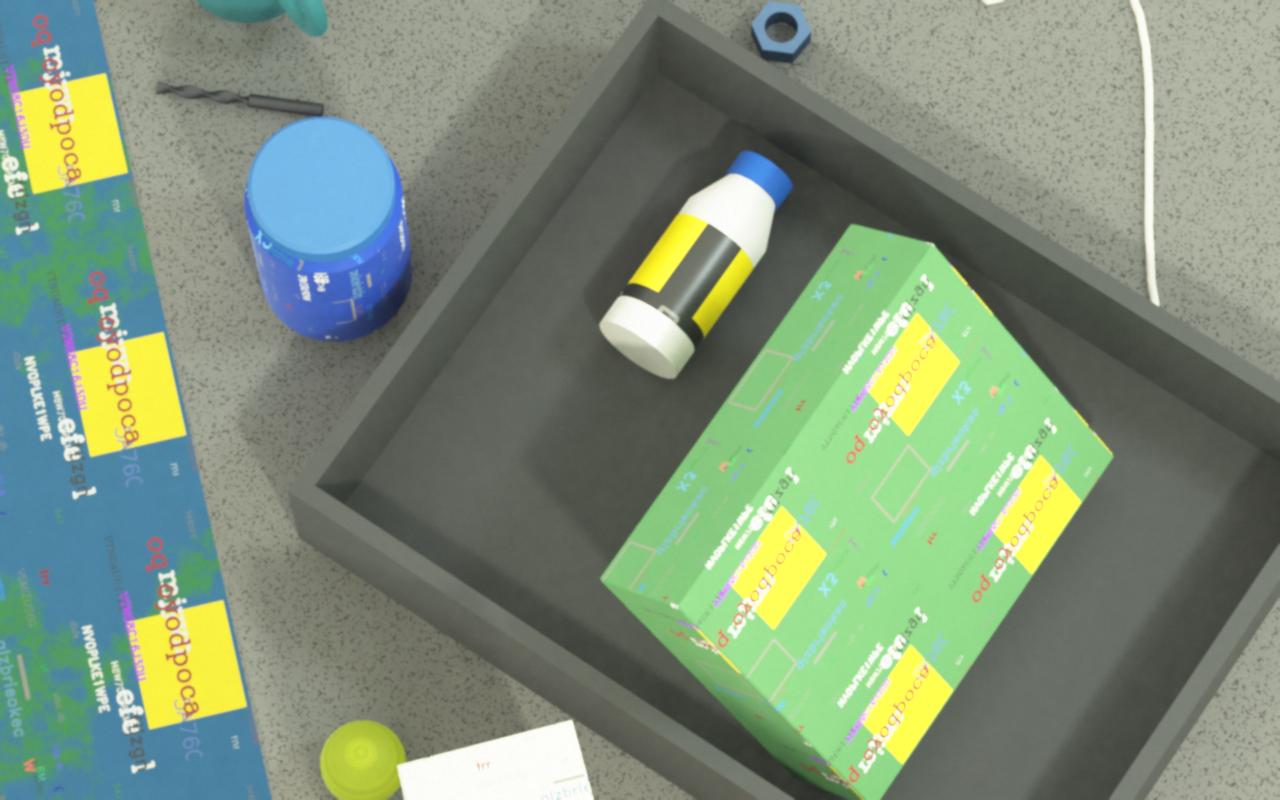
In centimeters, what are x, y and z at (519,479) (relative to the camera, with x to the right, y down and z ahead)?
(-5.7, 3.8, 240.1)

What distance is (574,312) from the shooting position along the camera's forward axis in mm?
2427

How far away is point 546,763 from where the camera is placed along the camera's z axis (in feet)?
7.042

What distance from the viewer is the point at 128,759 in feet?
10.865

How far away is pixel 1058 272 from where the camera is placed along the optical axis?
236.5 centimetres

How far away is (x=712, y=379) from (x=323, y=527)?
207 mm

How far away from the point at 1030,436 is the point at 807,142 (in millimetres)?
196

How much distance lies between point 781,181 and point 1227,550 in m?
0.275

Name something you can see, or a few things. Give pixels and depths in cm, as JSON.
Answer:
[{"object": "ball", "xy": [362, 761], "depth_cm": 232.0}]

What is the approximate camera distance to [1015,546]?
7.660 feet

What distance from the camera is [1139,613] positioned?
2.378m

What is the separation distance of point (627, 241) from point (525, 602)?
0.187m

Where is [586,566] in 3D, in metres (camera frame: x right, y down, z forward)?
(-0.025, 0.079, 2.387)

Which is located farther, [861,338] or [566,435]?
[566,435]

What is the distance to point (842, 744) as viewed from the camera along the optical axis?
2291mm

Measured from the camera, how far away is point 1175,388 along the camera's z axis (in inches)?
94.57

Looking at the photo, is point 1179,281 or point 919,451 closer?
point 919,451
